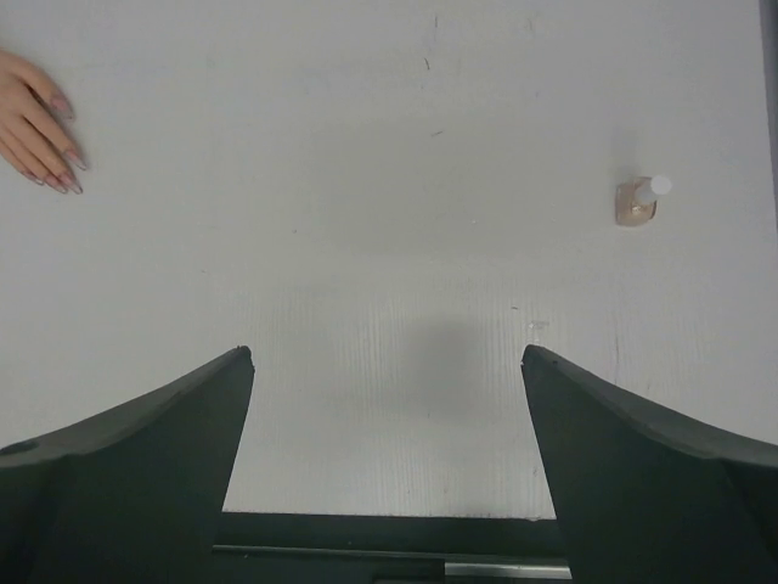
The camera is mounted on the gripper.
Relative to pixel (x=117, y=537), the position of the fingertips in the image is higher.
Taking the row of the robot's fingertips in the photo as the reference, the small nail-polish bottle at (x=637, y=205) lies above it.
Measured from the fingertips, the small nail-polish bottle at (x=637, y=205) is 32.4 cm away.
